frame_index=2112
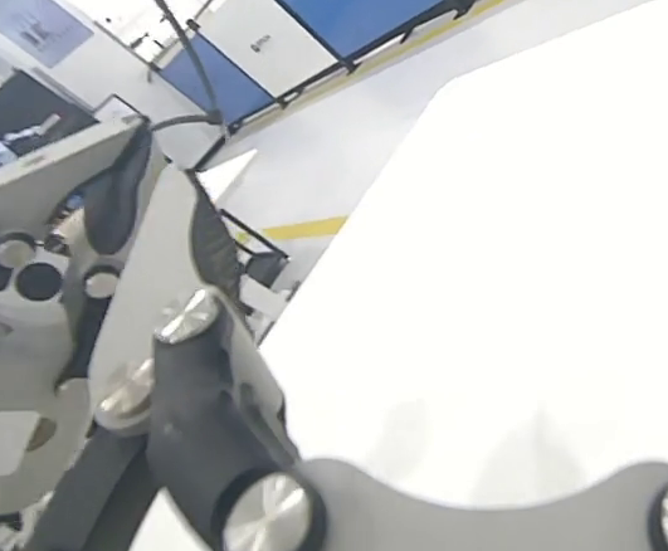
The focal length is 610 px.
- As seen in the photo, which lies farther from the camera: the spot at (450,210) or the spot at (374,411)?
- The spot at (450,210).
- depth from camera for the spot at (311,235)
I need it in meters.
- 2.45 m.
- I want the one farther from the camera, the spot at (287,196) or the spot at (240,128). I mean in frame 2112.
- The spot at (240,128).
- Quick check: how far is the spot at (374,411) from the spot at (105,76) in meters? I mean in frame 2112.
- 5.35 m.
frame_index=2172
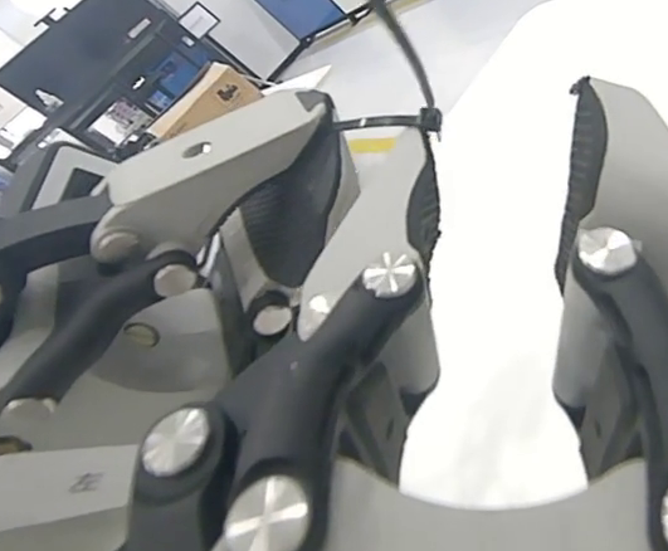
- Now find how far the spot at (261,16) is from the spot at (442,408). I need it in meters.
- 5.29 m.
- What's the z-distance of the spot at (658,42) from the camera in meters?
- 0.37 m.
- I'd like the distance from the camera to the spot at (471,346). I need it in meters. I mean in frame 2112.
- 0.38 m.
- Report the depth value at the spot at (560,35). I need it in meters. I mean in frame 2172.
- 0.51 m.
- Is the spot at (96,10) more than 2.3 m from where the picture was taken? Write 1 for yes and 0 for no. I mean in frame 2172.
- 1
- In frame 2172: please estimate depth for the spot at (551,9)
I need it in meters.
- 0.56 m.
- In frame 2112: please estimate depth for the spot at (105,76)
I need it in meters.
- 5.12 m.
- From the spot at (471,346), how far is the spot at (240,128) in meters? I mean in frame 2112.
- 5.17 m.
